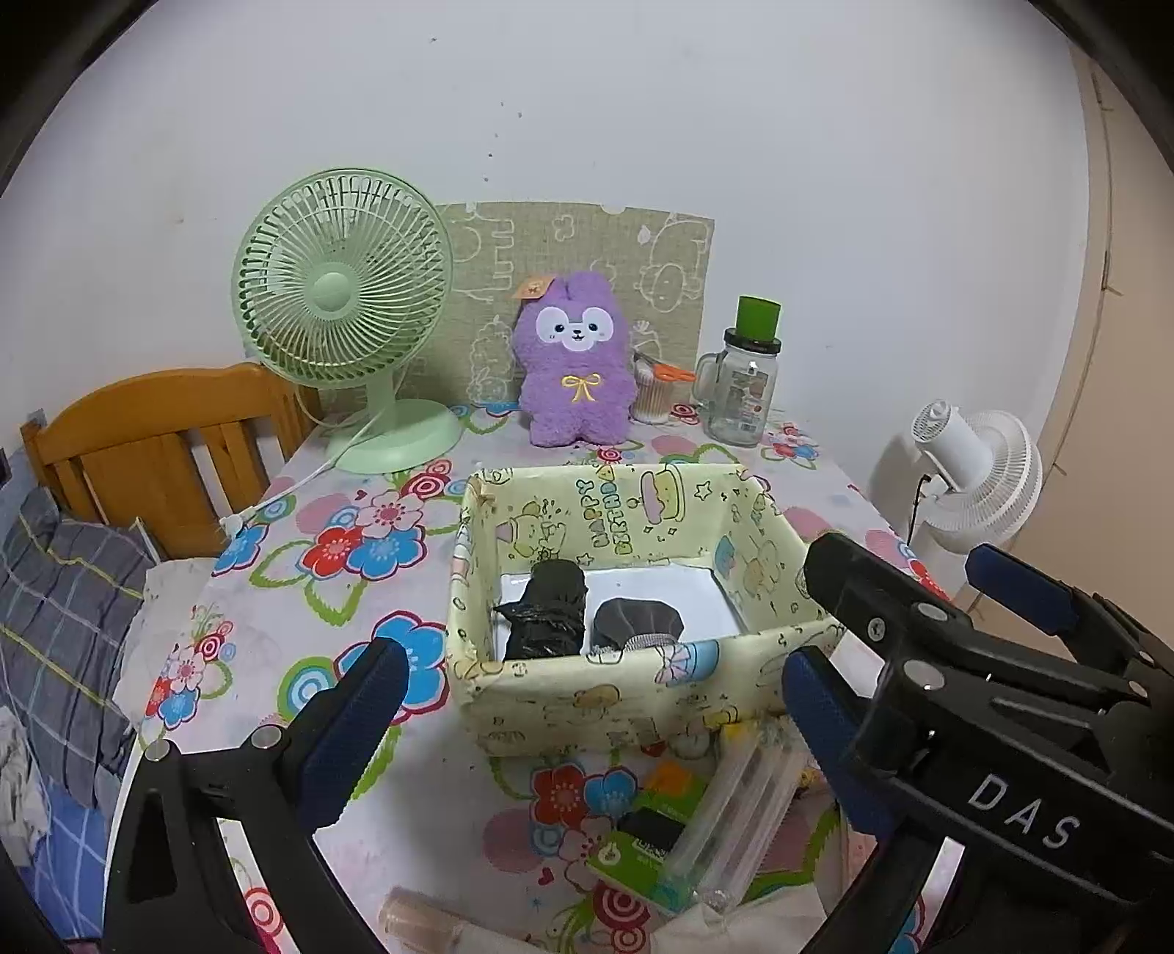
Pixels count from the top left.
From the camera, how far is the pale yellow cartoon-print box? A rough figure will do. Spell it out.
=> Thirty-one centimetres.
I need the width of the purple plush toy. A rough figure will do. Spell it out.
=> Twelve centimetres.
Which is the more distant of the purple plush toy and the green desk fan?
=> The purple plush toy.
